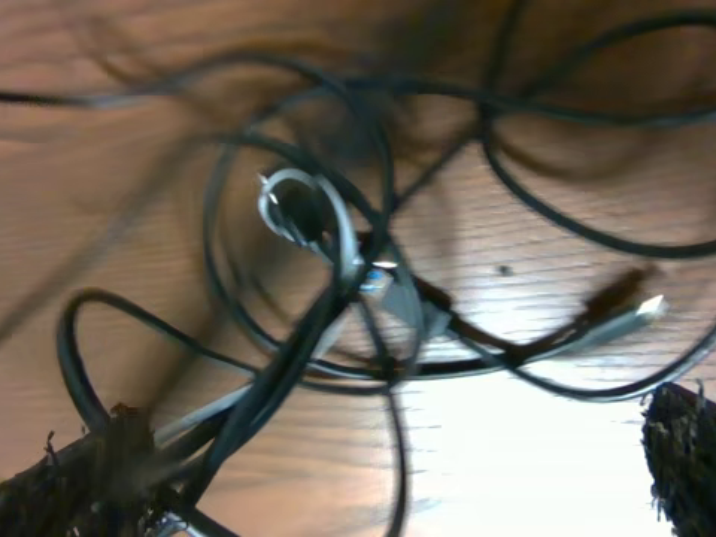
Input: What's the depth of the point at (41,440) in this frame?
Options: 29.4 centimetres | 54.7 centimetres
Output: 29.4 centimetres
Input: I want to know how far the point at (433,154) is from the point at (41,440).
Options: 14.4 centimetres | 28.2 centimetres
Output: 28.2 centimetres
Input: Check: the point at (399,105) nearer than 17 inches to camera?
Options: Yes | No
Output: Yes
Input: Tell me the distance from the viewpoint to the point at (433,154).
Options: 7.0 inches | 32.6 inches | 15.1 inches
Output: 7.0 inches
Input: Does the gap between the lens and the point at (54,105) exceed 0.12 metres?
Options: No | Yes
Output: Yes
